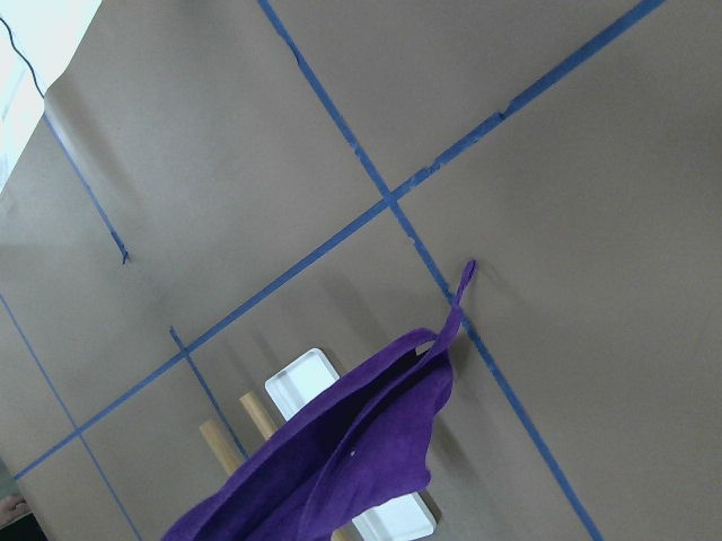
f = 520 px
Please report how much more distance separates the camera from the point at <125, 244> than from the point at <389, 193>. [centimetres] Just the number.

23.8

What depth would a depth sensor at the camera report for the point at <125, 41>? [centimetres] Just the number.

62.3

Assess if the point at <164, 121> is at a larger distance from the camera than the point at <75, 436>.

nope

What's the z-distance of the point at <75, 177> from the camera? [centimetres] Just the number.

75.4

what depth is the point at <126, 136> at
[centimetres] Just the number.

67.1

How distant is the point at <75, 177> from the point at <126, 136>? [centimetres] Just the number.

14.5

Report the point-to-point distance between the point at <125, 244> and the point at <164, 121>. [centimetres] Just the number.

20.3

What's the 3D distance the point at <75, 436> to the point at <389, 193>? [centimetres] Just the number.

85.4

